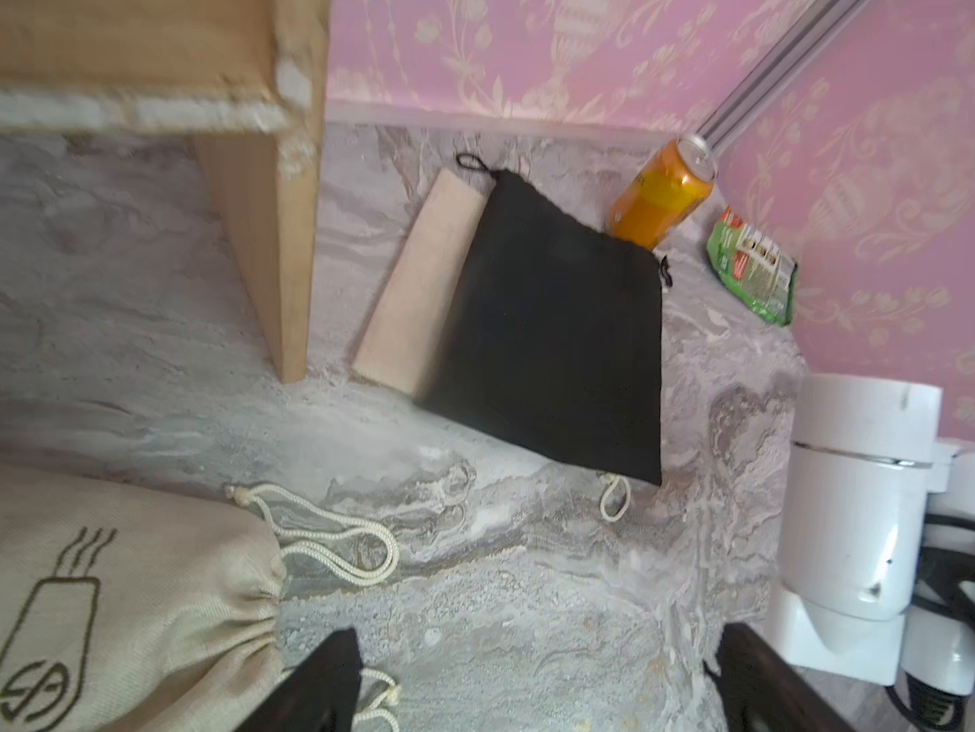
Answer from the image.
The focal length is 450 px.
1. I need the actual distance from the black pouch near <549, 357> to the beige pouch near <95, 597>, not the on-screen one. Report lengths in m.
0.30
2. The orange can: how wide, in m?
0.06
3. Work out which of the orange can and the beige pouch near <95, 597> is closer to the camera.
beige pouch
